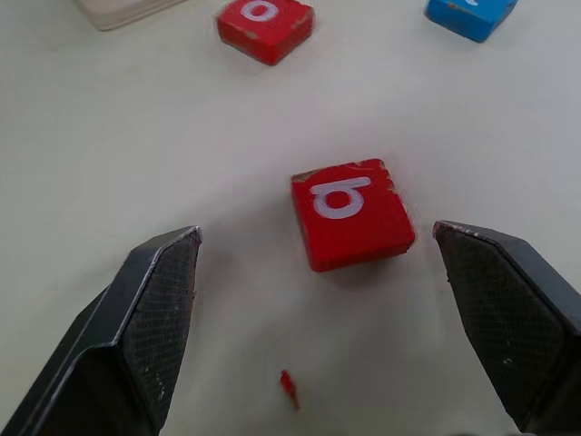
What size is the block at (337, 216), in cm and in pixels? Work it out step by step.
Physical size ≈ 3.0 cm
Opposite edges: (301, 226), (400, 201)
Size in pixels = √((400 - 301)² + (226 - 201)²) = 102 px
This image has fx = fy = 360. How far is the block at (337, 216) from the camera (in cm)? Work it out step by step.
Distance from the camera = focal length · physical size / size in pixels = 360 · 3.0 / 102 = 10.6 cm
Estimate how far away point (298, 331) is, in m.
0.098
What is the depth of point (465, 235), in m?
0.085
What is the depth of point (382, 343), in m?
0.096
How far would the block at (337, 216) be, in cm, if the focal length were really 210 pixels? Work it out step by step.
Distance from the camera = focal length · physical size / size in pixels = 210 · 3.0 / 102 = 6.2 cm
